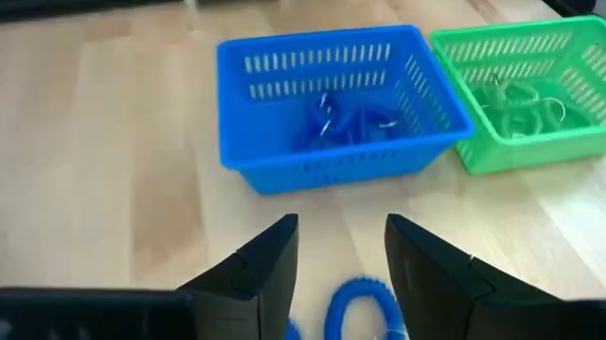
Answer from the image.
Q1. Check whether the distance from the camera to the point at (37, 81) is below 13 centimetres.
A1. No

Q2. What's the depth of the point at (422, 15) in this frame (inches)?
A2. 14.1 inches

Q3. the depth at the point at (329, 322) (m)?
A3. 0.183 metres

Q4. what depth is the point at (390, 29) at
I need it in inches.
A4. 9.7 inches

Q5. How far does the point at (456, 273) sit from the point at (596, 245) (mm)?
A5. 226 millimetres

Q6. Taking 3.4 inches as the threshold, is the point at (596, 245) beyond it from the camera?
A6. Yes

